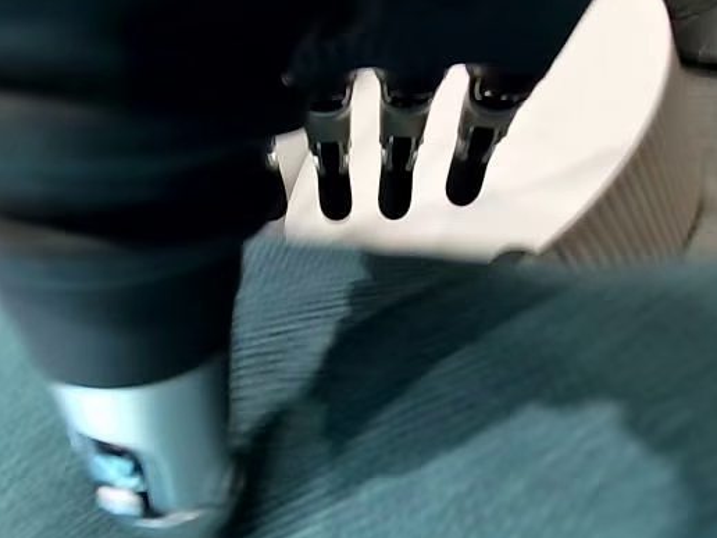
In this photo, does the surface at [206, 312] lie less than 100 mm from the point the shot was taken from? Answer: yes
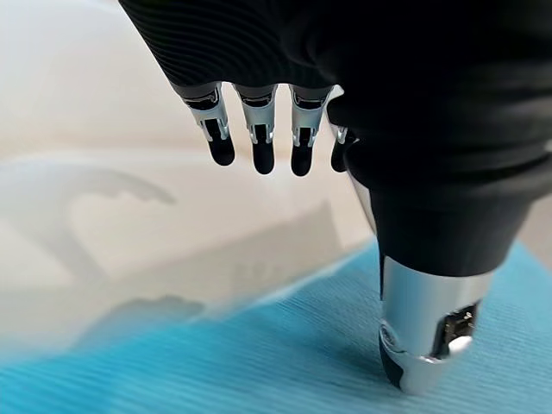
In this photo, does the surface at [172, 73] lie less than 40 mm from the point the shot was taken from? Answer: no
